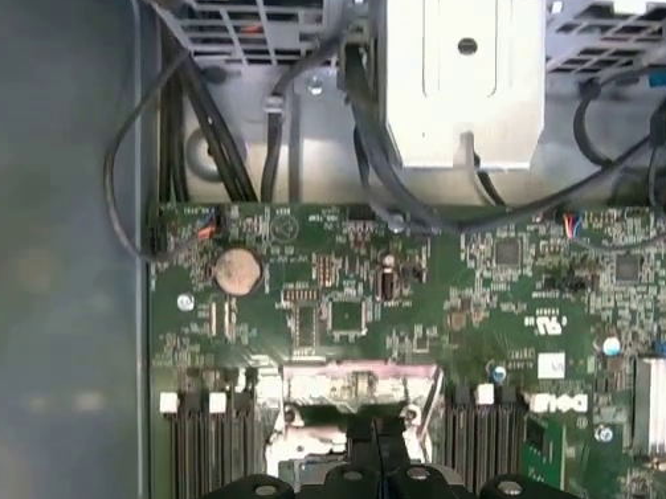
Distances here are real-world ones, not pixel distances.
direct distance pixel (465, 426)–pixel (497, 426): 14 millimeters
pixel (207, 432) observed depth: 238 millimeters
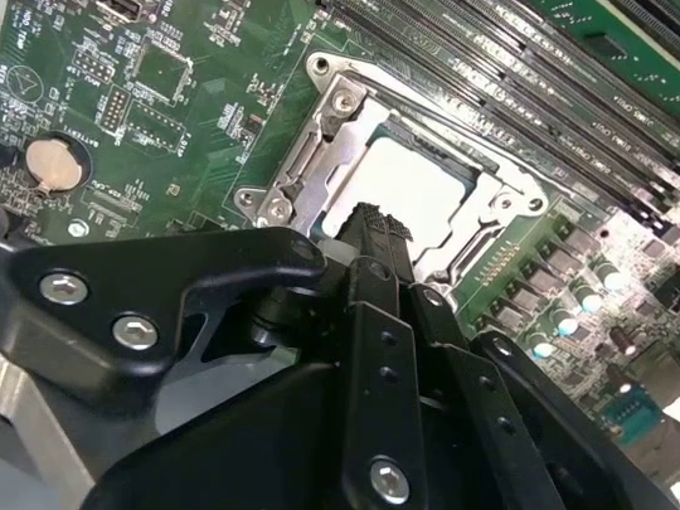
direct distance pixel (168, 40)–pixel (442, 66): 91 millimeters
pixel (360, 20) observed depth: 159 millimeters
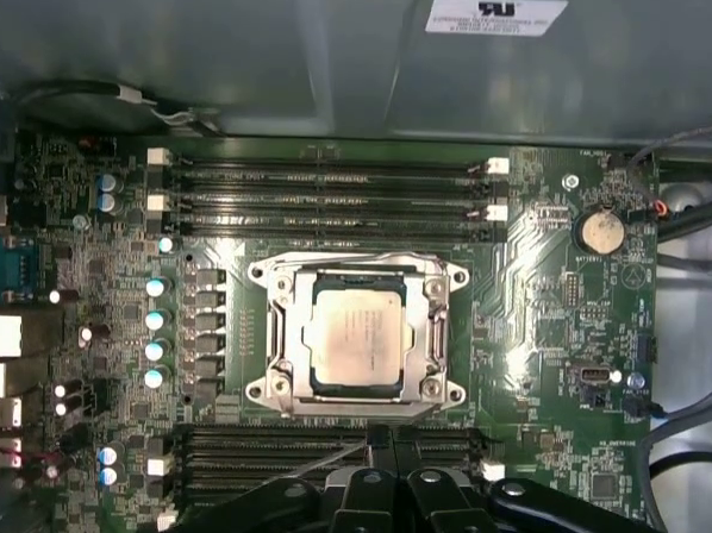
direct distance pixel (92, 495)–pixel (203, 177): 158 millimeters
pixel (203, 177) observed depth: 216 millimeters
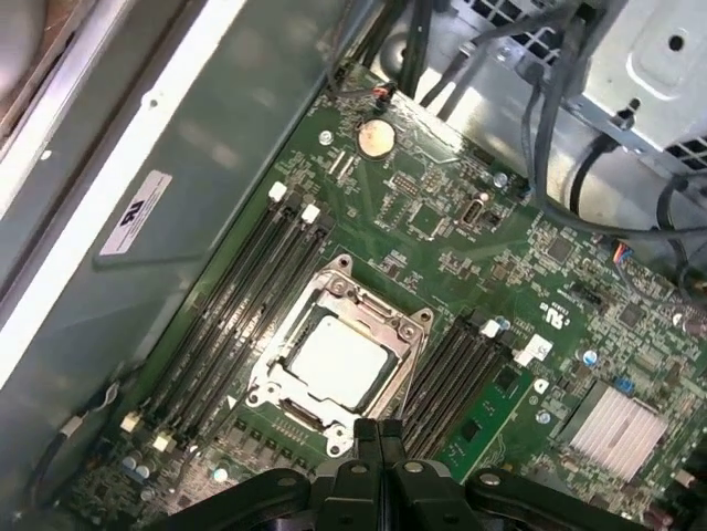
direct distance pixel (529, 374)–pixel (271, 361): 140 millimeters
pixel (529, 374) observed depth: 227 millimeters
